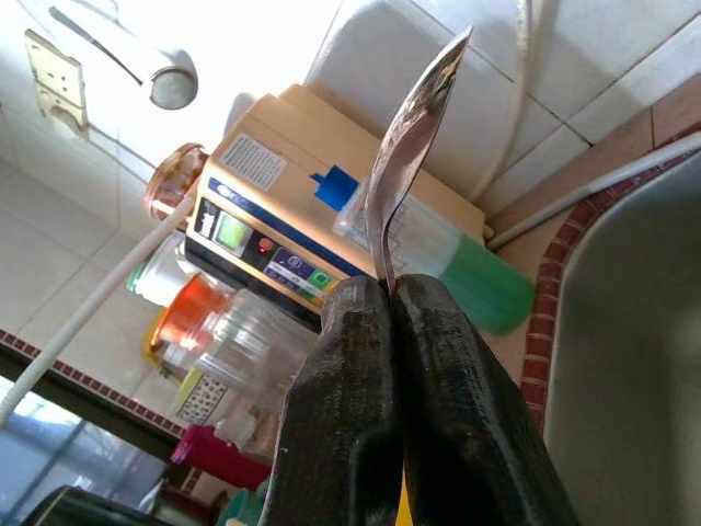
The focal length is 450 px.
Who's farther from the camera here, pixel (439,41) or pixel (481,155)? Pixel (481,155).
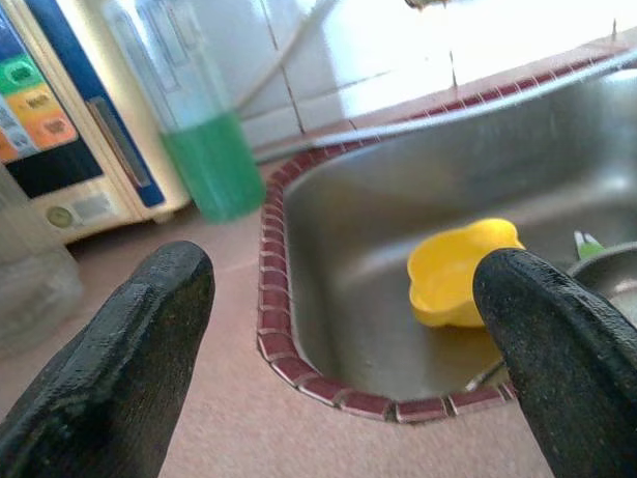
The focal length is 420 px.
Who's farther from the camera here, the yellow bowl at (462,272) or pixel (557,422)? The yellow bowl at (462,272).
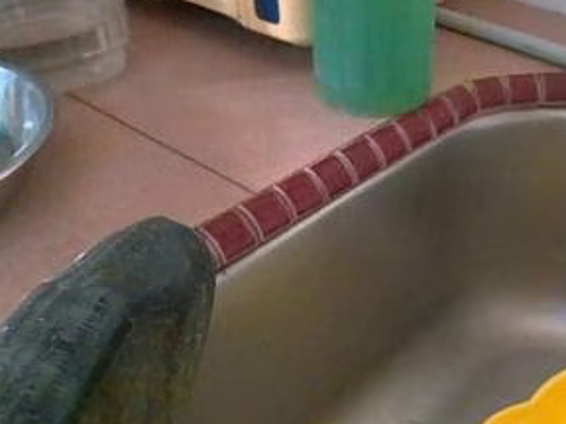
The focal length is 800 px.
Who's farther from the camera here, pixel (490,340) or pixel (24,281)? Pixel (490,340).
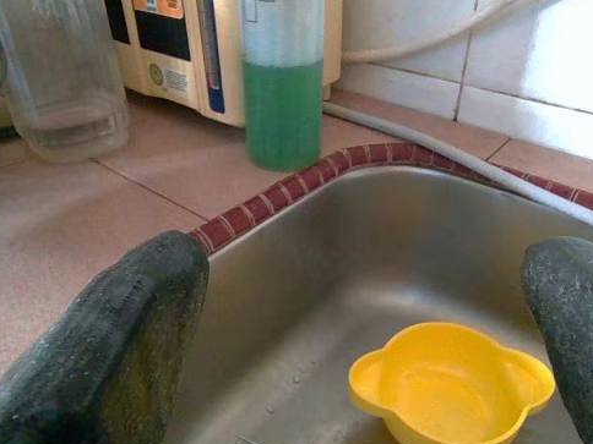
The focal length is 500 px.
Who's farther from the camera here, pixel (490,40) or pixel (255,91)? Pixel (490,40).
